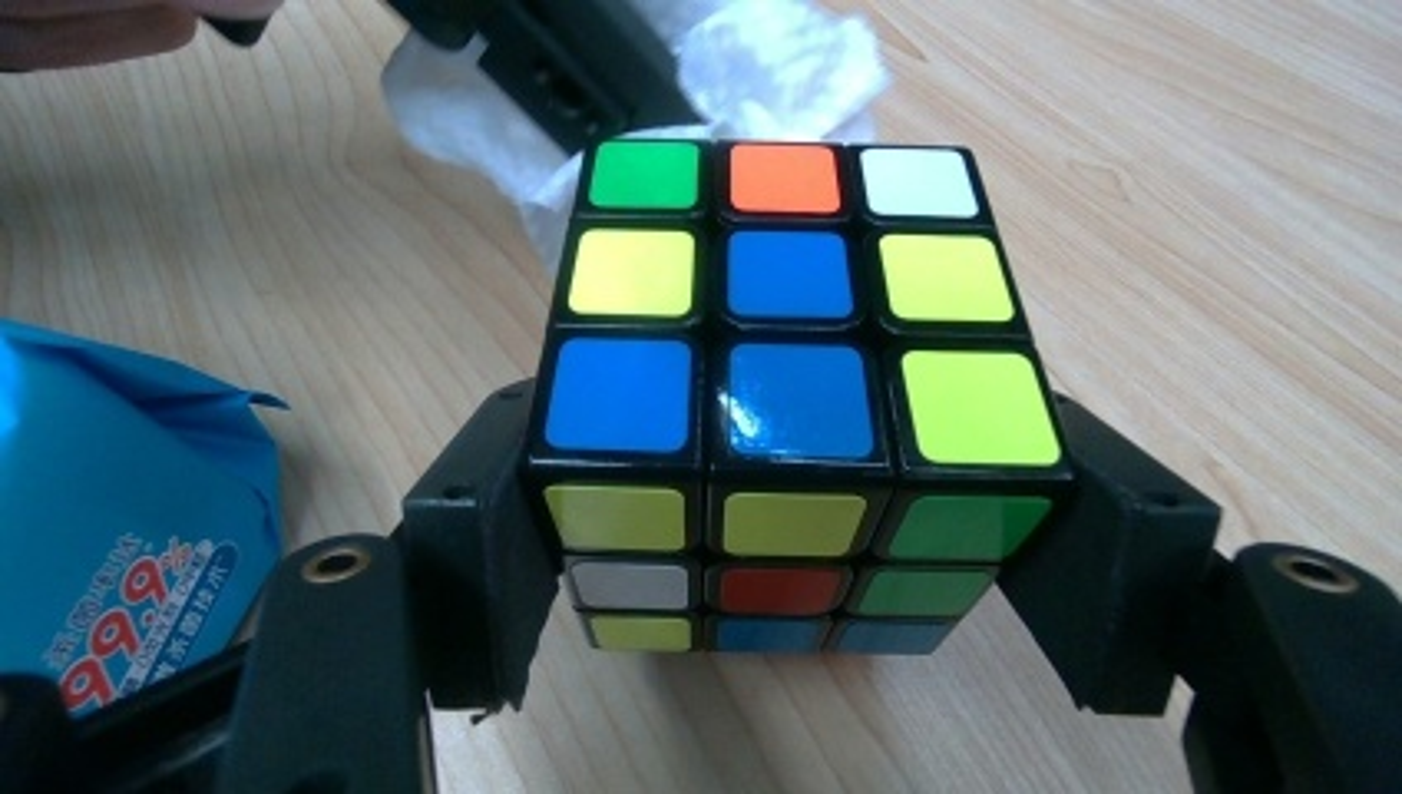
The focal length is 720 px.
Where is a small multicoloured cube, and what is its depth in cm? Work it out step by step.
Location: (795, 454)
Edges: (538, 393), (1050, 400)
Apparent size = sqrt((1050 - 538)^2 + (400 - 393)^2) = 512 px
True size ≈ 4.8 cm
Distance = focal length * true size / apparent size = 720 * 4.8 / 512 = 6.8 cm
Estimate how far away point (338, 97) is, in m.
0.224
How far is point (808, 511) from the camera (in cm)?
6.7
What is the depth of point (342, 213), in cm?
19.4
